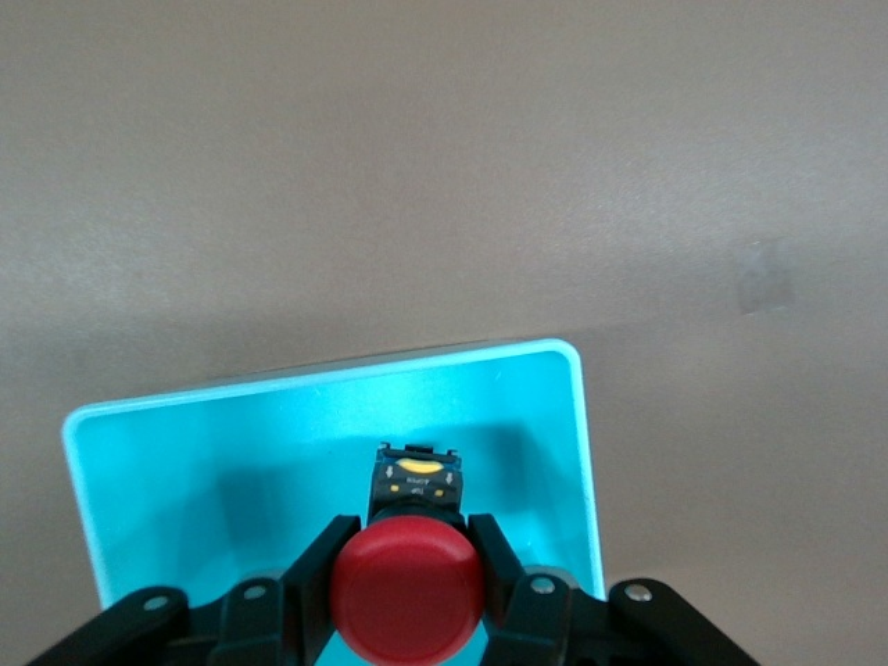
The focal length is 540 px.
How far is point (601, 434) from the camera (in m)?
0.23
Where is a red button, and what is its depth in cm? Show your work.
Location: (408, 576)
Edge pixels: (330, 591), (482, 591)
Span in the image = 482 - 330 = 152 px
Actual span: about 3.6 cm
Distance from the camera = focal length * actual span / span in the image = 540 * 3.6 / 152 = 12.8 cm
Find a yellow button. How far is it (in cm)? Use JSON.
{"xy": [414, 465], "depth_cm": 16.5}
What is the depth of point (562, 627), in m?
0.10
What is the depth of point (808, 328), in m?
0.23
